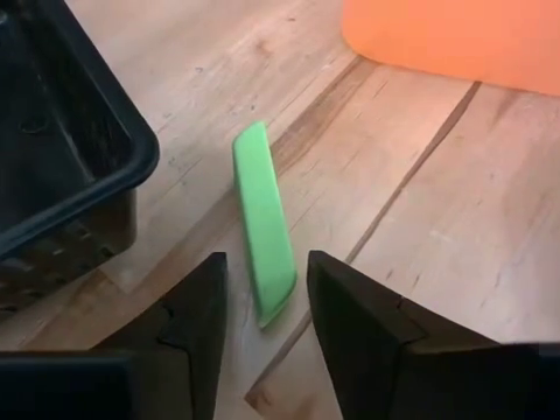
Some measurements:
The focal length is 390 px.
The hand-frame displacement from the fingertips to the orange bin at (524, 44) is 90 mm to the right, 63 mm up and 50 mm forward.
